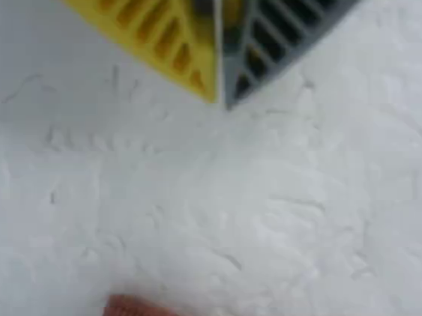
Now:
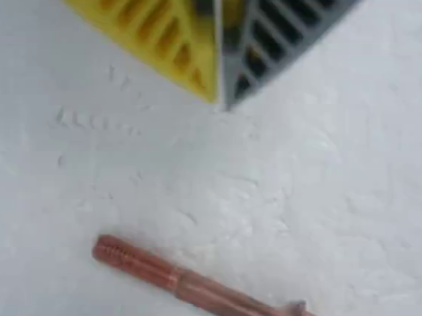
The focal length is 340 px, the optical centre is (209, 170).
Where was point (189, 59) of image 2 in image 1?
moved
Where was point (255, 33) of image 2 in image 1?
on the gripper
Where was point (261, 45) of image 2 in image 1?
on the gripper
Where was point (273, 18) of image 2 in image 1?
on the gripper
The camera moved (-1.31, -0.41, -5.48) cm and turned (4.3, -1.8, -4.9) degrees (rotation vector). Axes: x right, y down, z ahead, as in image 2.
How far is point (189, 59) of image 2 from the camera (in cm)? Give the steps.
In image 1: it moved, so can't triangulate
Depth ~ 9.4 cm
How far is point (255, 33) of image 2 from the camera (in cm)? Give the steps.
In image 1: it moves with the camera, so can't triangulate
Depth ~ 8.2 cm
